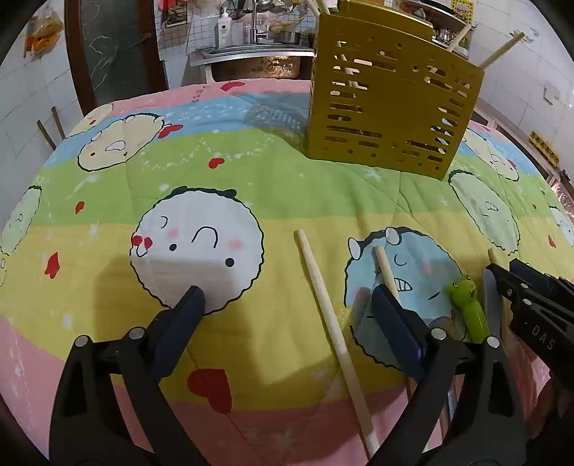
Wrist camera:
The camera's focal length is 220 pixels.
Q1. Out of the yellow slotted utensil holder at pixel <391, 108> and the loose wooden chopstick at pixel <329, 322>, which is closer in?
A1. loose wooden chopstick

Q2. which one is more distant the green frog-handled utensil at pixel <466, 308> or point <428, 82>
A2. point <428, 82>

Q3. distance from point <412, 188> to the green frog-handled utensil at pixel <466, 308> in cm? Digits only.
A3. 11.3

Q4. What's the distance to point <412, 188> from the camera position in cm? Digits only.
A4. 17.3

